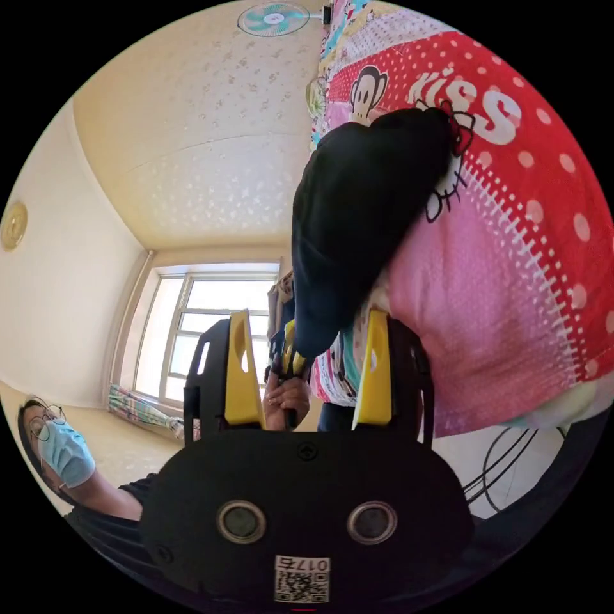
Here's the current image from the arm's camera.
1. the depth at the spot at pixel (408,382)?
7 cm
2. the depth at the spot at pixel (274,178)?
136 cm
3. the depth at the spot at pixel (202,227)?
187 cm
